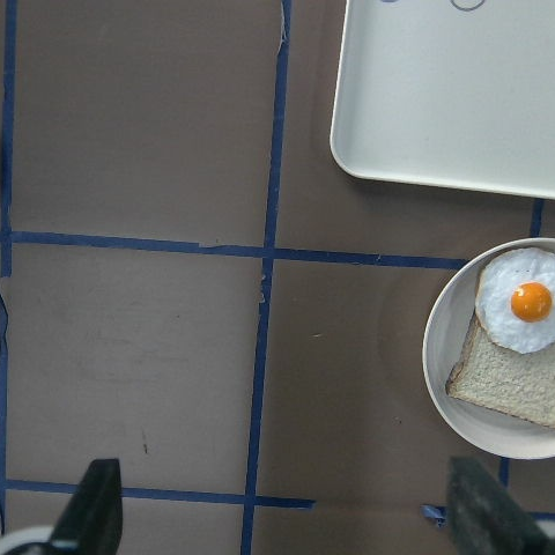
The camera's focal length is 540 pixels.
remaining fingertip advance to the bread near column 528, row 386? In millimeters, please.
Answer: Something like 317 mm.
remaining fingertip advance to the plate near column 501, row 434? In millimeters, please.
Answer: Something like 319 mm.
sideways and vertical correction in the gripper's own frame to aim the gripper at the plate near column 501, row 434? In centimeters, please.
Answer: In the tool frame, pointing the fingers straight at the plate near column 501, row 434 calls for a shift of 22.6 cm to the right and 12.0 cm down.
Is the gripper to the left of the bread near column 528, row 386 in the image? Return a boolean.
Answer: True
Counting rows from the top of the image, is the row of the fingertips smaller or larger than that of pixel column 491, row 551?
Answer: The row number is smaller for the fingertips.
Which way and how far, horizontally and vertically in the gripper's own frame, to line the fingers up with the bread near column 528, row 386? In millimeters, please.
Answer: The gripper should go 247 mm to the right and 75 mm down.
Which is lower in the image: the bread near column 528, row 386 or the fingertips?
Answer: In the image, the fingertips appear lower than the bread near column 528, row 386.
